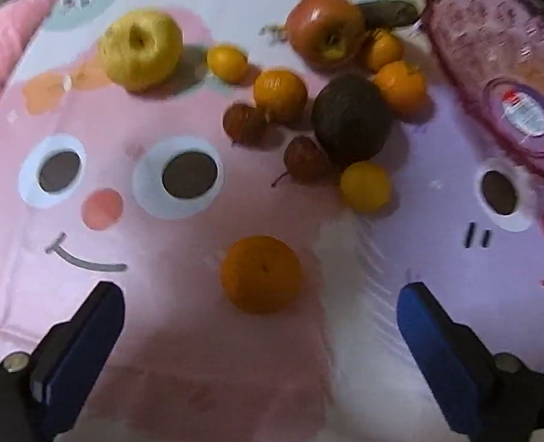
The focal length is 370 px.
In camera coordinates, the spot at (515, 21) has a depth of 29.0 cm.
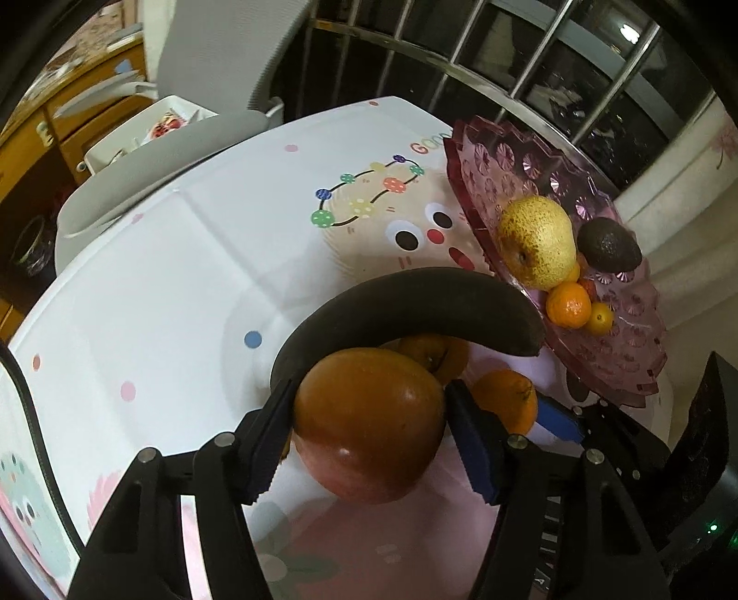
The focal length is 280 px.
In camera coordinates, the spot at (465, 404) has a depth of 9.6 cm.
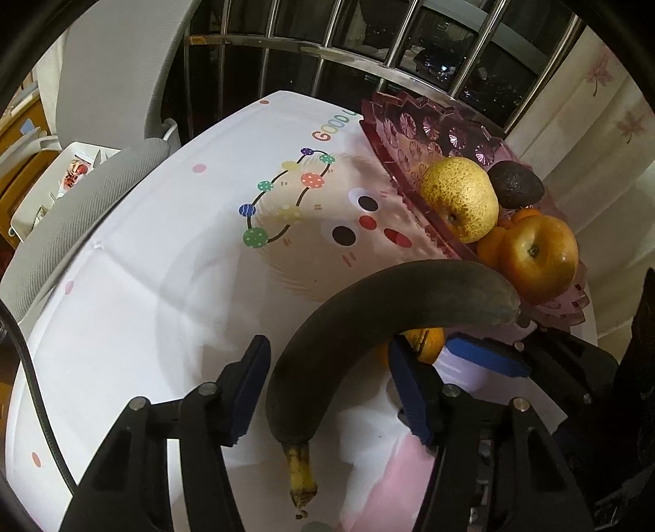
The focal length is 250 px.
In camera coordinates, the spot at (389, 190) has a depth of 22.2 cm.
